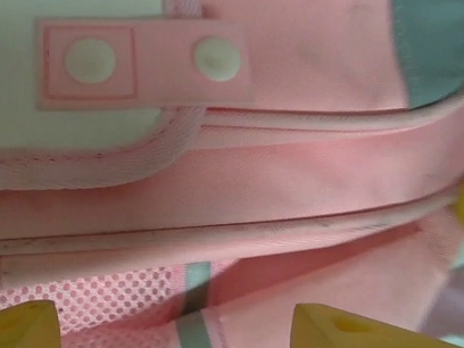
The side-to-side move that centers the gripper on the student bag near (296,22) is 3.6 centimeters right.
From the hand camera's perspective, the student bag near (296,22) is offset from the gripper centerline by 5.0 centimeters up.
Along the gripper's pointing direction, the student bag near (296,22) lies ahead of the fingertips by 6.8 centimeters.
